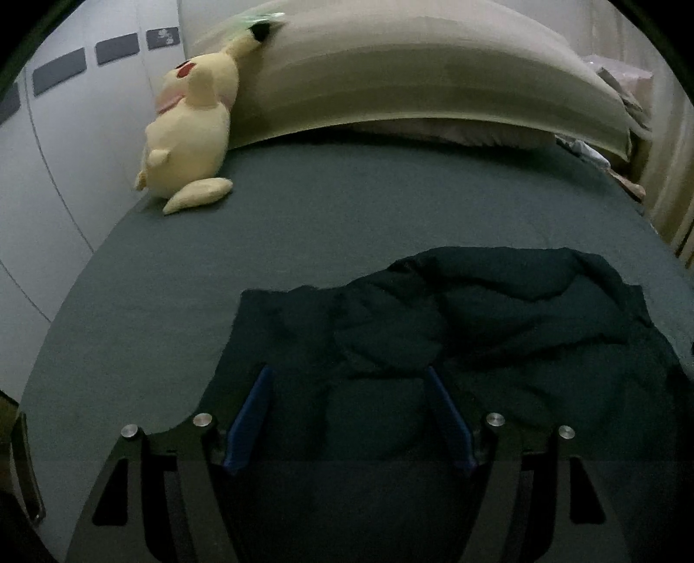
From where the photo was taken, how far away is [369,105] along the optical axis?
0.42 metres

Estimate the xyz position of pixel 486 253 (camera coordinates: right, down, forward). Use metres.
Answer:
(0.087, -0.027, 0.146)

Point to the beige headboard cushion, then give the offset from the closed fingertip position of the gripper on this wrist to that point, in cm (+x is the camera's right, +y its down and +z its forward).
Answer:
[412,87], offset (12.8, -43.6, 24.5)

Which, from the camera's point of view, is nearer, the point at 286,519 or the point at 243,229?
the point at 286,519

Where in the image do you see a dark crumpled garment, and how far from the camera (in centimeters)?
(499, 312), 12.9 centimeters

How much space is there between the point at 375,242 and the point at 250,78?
1.567ft

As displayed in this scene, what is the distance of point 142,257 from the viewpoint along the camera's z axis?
11.21 inches

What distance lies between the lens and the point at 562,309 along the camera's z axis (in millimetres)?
121

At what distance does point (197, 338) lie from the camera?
207 millimetres

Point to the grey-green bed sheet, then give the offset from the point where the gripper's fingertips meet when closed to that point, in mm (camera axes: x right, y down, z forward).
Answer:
(304, 217), offset (-49, -132, 176)

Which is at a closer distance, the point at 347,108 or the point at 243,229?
the point at 243,229

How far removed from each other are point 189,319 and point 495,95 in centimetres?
62.0

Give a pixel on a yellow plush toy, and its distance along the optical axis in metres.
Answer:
(191, 126), 0.302 metres

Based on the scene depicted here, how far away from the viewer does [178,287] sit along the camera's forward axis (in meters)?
0.25

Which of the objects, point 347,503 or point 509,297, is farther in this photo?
point 509,297

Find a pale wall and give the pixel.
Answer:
(65, 152)

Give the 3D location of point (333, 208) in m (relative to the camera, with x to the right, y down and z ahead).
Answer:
(-0.015, -0.111, 0.316)

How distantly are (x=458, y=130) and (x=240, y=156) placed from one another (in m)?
0.47

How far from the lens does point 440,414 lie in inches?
3.64

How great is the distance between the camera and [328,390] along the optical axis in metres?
0.13

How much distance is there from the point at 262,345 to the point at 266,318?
22mm

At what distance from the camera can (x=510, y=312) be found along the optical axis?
5.00 inches
